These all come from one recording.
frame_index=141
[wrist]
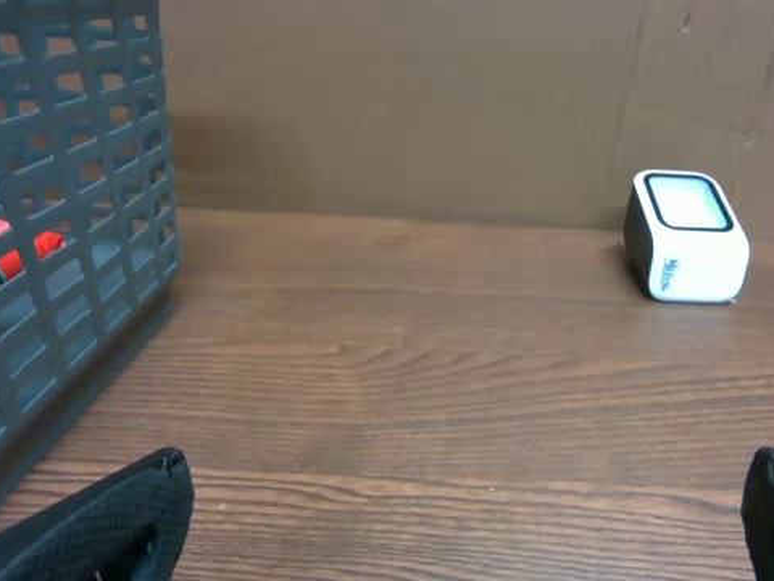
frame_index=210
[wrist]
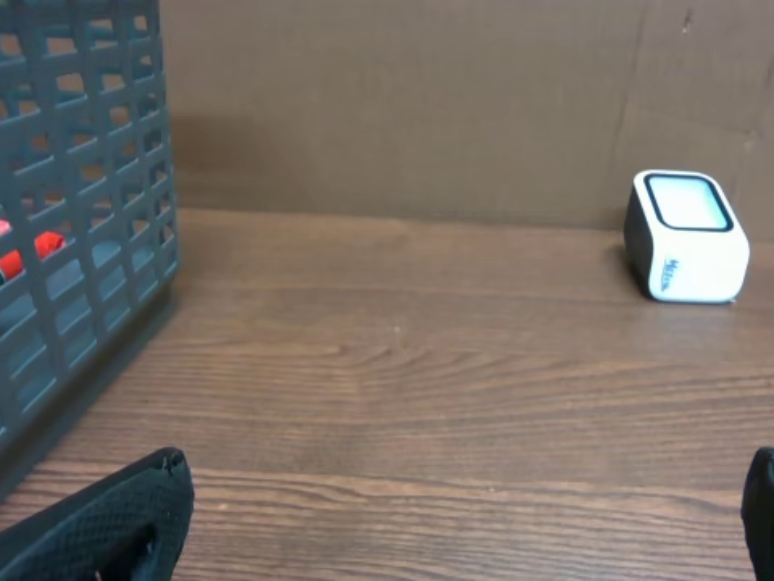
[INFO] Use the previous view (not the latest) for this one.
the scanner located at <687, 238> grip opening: 109mm
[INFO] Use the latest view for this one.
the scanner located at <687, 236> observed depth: 458mm
